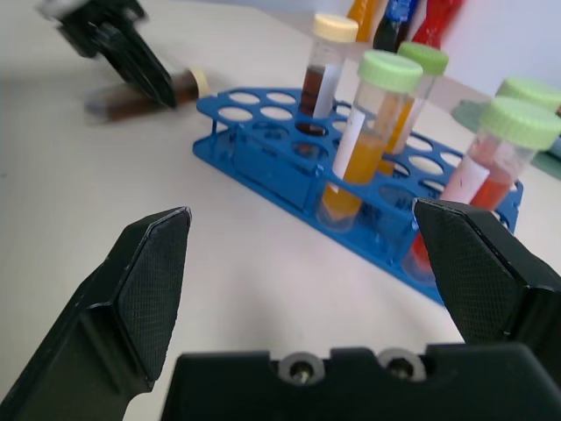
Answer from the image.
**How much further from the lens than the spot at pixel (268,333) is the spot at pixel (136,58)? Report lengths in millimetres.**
112 mm

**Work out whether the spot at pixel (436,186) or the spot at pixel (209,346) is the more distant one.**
The spot at pixel (436,186)

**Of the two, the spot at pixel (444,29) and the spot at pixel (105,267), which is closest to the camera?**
The spot at pixel (105,267)

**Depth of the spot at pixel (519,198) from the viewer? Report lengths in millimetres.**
252 mm

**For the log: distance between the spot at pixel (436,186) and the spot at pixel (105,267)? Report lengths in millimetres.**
237 mm

